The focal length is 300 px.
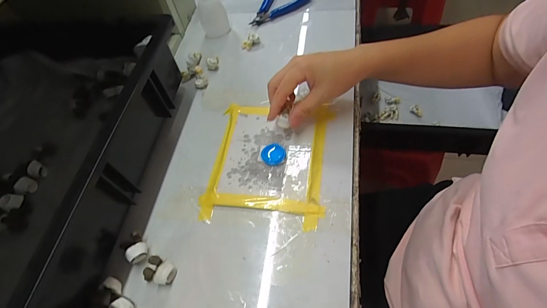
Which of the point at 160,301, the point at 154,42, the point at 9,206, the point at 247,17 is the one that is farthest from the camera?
the point at 247,17

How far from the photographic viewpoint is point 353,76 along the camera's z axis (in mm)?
351

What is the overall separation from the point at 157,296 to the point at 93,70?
13.64 inches

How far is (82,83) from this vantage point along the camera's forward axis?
0.45 m

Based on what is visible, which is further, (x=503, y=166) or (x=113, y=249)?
(x=113, y=249)

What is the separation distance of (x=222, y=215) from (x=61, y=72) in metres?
0.34

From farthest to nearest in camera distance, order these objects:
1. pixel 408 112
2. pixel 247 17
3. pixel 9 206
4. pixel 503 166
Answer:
pixel 408 112 → pixel 247 17 → pixel 9 206 → pixel 503 166

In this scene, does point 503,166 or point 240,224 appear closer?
point 503,166

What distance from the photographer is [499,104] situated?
60.1 cm

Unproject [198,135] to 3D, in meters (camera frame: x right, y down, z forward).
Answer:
(-0.102, -0.026, 0.411)

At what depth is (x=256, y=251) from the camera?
317 millimetres

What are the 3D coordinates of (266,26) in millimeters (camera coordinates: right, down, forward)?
(-12, -224, 526)

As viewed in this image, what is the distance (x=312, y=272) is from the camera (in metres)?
0.30

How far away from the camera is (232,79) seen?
18.75 inches

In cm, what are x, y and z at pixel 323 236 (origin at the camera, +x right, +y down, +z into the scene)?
(5.3, 8.6, 31.6)

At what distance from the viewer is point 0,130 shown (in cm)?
42.5

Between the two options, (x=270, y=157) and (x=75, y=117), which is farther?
(x=75, y=117)

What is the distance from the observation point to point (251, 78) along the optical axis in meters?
0.48

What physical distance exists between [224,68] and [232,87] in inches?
2.15

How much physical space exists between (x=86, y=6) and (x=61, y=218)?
0.30 metres

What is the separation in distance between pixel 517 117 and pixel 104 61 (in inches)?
20.36

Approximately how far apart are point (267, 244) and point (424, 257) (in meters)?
0.20

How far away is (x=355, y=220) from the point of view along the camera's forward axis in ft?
1.07
